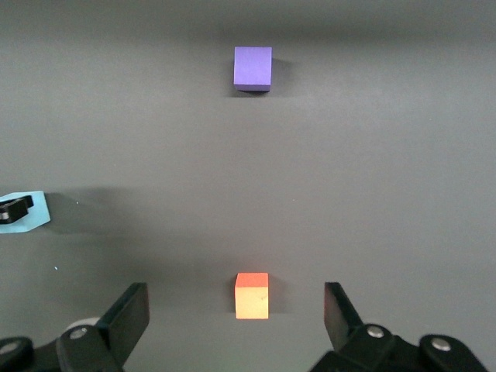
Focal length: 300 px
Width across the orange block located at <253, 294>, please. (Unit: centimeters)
About 6.3 centimeters across.
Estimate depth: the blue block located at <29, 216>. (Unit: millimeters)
I'd say 547 millimeters.
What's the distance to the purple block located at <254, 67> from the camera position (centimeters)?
Depth: 49.5 centimeters.
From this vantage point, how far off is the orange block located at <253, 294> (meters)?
The orange block located at <253, 294> sits about 0.550 meters away.
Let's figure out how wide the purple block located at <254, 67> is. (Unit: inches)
The purple block located at <254, 67>: about 2.4 inches.
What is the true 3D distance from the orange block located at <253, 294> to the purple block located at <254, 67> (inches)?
My estimate is 15.7 inches.
